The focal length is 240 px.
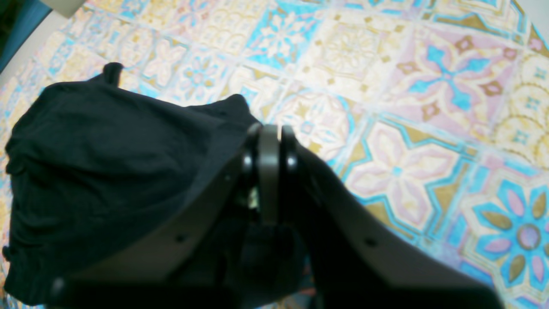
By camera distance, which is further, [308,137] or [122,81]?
[122,81]

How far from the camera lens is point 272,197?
9.6cm

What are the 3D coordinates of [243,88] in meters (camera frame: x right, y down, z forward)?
(-0.036, -0.078, 0.276)

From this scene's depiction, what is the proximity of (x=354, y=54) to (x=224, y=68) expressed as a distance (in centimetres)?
15.7

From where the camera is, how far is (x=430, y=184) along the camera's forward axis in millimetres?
177

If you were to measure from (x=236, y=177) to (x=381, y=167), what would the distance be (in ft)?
0.494

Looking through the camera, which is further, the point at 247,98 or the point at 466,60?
the point at 247,98

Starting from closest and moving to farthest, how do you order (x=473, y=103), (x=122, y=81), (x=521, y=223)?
(x=521, y=223) → (x=473, y=103) → (x=122, y=81)

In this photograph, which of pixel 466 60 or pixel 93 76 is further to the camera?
pixel 93 76

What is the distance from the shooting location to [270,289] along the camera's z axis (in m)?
0.173

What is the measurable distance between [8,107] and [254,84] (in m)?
0.684

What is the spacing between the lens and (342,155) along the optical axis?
0.210 metres

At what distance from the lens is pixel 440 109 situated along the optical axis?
189 mm

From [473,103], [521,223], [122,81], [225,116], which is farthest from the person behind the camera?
[122,81]

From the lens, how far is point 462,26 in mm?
199

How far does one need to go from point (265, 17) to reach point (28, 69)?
2.164ft

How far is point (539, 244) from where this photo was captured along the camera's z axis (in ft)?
0.477

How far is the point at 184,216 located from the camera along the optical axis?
0.067 meters

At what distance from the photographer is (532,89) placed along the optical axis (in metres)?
0.168

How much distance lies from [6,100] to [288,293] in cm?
82.7

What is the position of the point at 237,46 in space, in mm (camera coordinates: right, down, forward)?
(-47, -138, 298)

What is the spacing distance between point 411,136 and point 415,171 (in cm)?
2.9

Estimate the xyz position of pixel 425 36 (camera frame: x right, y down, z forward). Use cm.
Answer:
(13.6, -10.6, 20.9)
